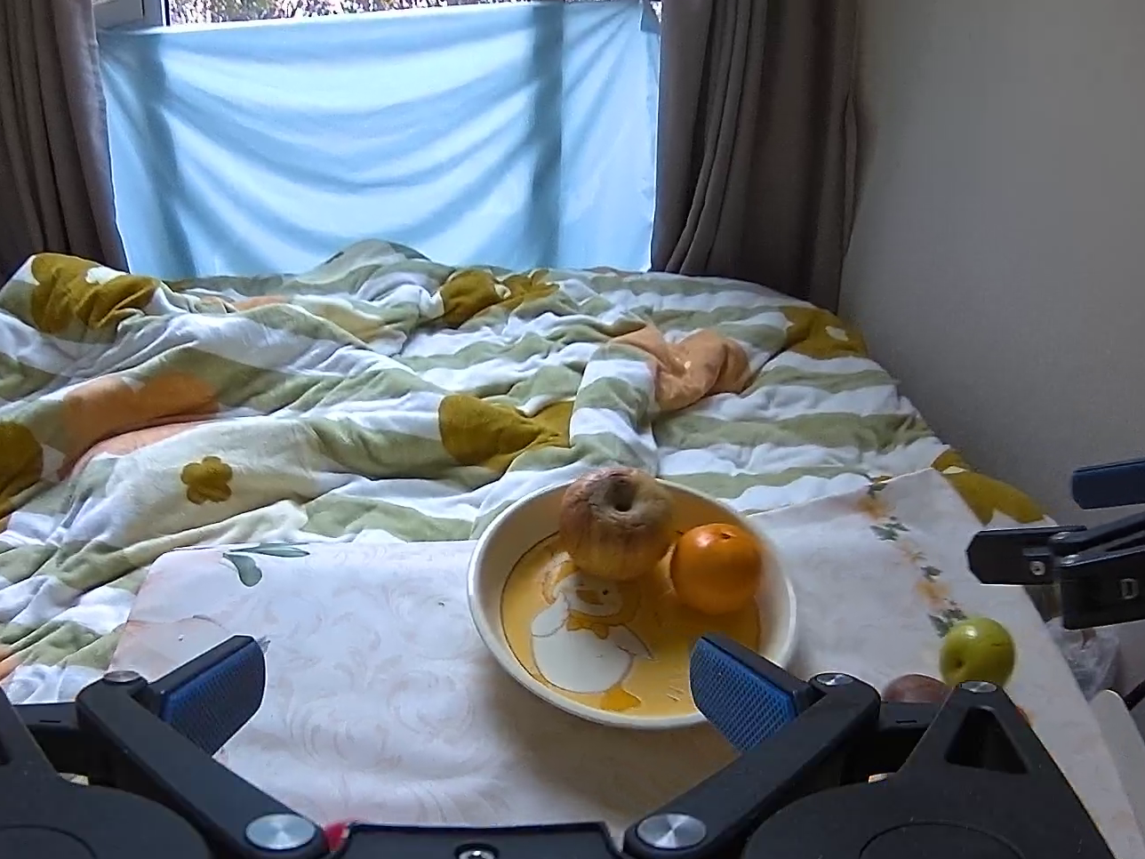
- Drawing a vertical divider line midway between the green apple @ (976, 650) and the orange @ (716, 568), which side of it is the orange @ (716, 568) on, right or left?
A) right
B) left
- B
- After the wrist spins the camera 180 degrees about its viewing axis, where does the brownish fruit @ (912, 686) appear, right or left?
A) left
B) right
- A
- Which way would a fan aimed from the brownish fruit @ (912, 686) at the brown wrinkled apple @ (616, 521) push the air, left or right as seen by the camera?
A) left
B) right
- A
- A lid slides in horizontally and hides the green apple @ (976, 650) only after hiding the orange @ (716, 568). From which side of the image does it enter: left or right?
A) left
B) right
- A
